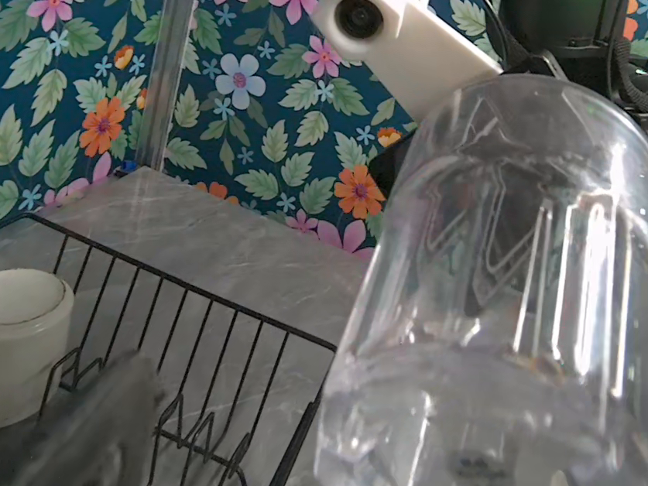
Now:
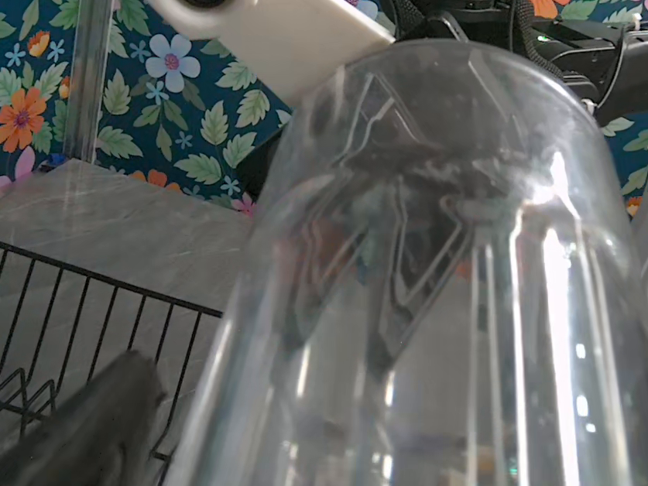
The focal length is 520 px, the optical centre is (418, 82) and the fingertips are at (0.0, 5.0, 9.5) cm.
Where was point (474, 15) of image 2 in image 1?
[575, 51]
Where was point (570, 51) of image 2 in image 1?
out of view
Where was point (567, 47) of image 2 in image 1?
out of view
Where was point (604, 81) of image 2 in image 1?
out of view
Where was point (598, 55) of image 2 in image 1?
out of view
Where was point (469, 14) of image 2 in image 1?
[570, 51]
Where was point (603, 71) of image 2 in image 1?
out of view
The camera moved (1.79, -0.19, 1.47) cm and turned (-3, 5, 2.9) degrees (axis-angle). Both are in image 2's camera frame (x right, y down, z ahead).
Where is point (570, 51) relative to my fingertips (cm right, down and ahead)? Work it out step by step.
In image 1: out of view, so can't triangulate
Depth by eye ~ 29.4 cm
Right of the camera ~ 8.6 cm
Down from the camera ~ -1.6 cm
Offset = (right, down, depth) - fingertips = (8.6, -1.6, 29.4) - (0.0, 5.0, 9.5) = (8.6, -6.6, 19.9) cm
If I closed now, would that point be between the fingertips? no
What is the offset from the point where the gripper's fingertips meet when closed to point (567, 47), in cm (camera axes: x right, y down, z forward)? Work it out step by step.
In image 1: out of view, so can't triangulate
Depth by eye ~ 29.7 cm
Right of the camera = (x - centre x) * depth / focal length = (567 - 418) * 29.7 / 520 = 8.5 cm
Down from the camera = (y - centre y) * depth / focal length = (47 - 82) * 29.7 / 520 = -2.0 cm
Offset = (right, down, depth) - fingertips = (8.5, -2.0, 29.7) - (0.0, 5.0, 9.5) = (8.5, -7.0, 20.2) cm
If I closed now, would that point be between the fingertips? no
